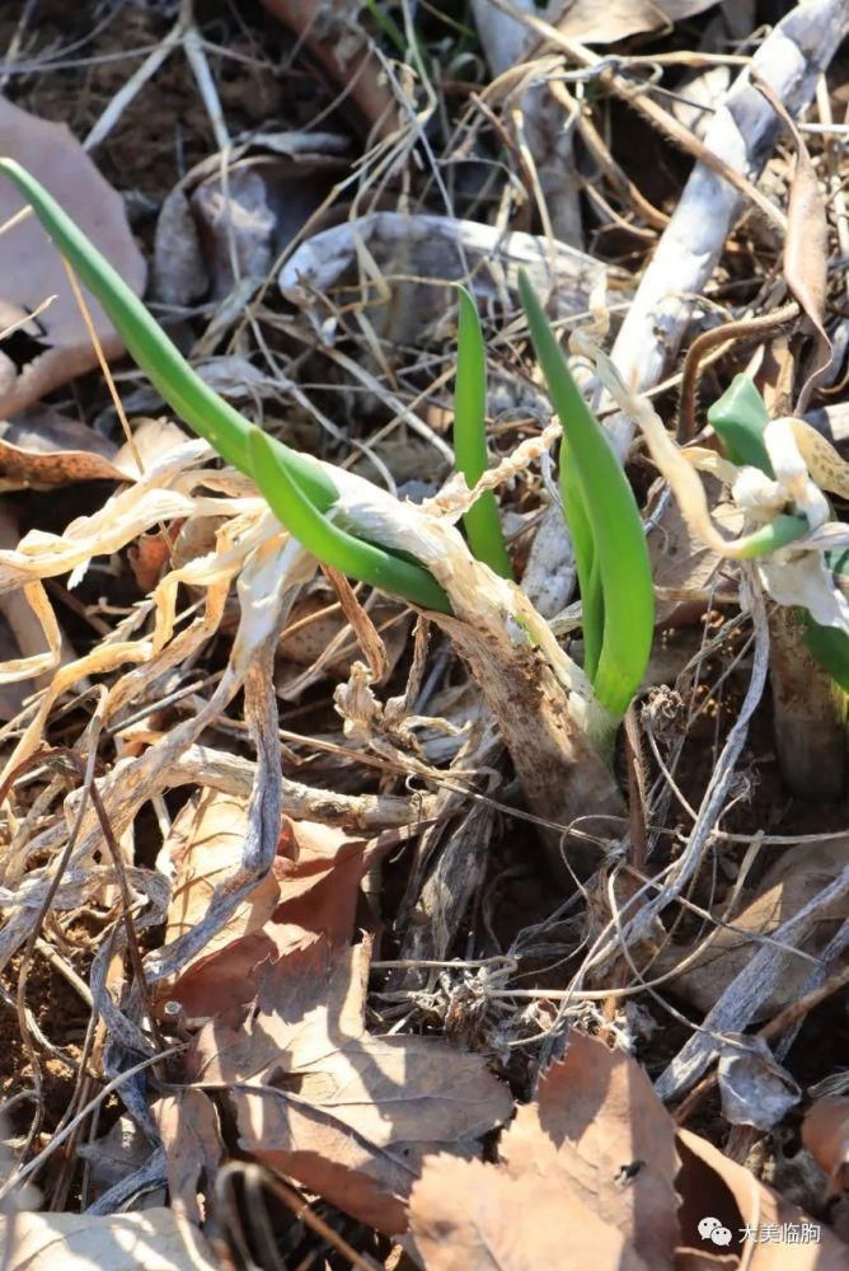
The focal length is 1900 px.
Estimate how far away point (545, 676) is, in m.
0.311
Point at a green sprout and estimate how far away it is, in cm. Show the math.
Location: (599, 530)
Edge pixels: (522, 271), (625, 709)
Apparent size = sqrt((625 - 522)**2 + (709 - 271)**2) = 450 px
Physical size ~ 6.7 cm
Distance from the camera = focal length * physical size / apparent size = 1900 * 6.7 / 450 = 28.3 cm
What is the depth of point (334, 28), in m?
0.439
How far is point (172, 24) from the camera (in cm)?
45.8
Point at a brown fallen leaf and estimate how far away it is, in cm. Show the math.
Location: (805, 247)
Edge pixels: (764, 81), (805, 409)
Apparent size = sqrt((805 - 764)**2 + (409 - 81)**2) = 331 px
Physical size ~ 6.1 cm
Distance from the camera = focal length * physical size / apparent size = 1900 * 6.1 / 331 = 35.0 cm
